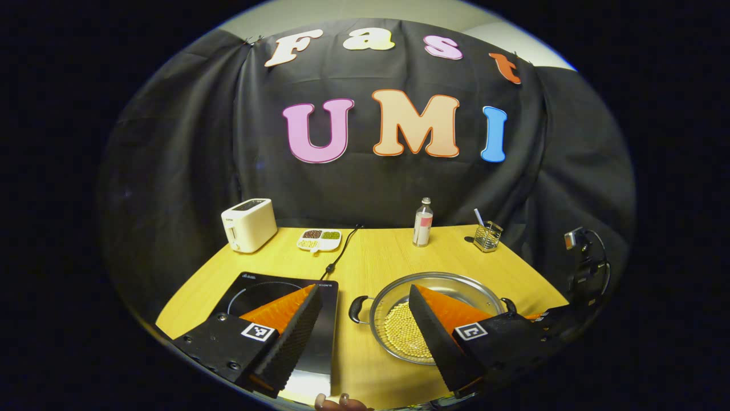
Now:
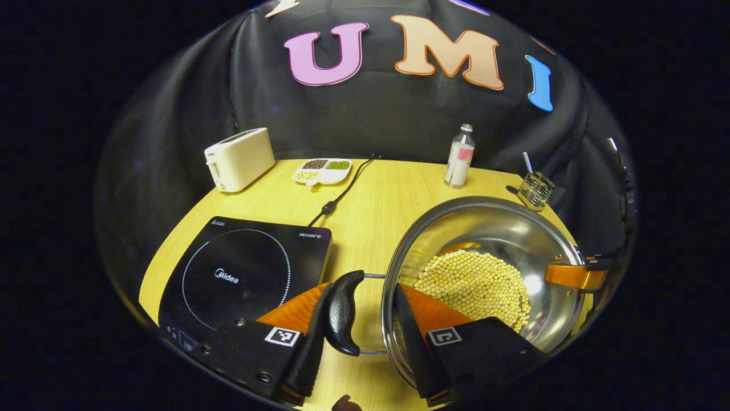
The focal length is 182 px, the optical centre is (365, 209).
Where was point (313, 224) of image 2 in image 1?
[323, 278]
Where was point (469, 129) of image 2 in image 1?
[427, 202]
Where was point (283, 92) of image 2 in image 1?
[281, 163]
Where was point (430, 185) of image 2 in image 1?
[402, 247]
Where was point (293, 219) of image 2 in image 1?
[306, 275]
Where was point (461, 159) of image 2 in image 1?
[423, 225]
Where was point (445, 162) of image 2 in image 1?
[412, 227]
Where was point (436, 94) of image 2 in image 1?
[404, 169]
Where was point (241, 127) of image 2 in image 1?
[245, 191]
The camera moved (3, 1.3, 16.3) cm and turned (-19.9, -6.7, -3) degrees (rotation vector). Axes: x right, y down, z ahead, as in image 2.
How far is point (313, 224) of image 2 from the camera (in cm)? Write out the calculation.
In image 1: (323, 278)
Lens distortion: too large to triangulate
Depth ≈ 33.4 cm
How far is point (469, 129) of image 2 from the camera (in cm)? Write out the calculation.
In image 1: (427, 202)
Lens distortion: too large to triangulate
Depth ≈ 33.3 cm
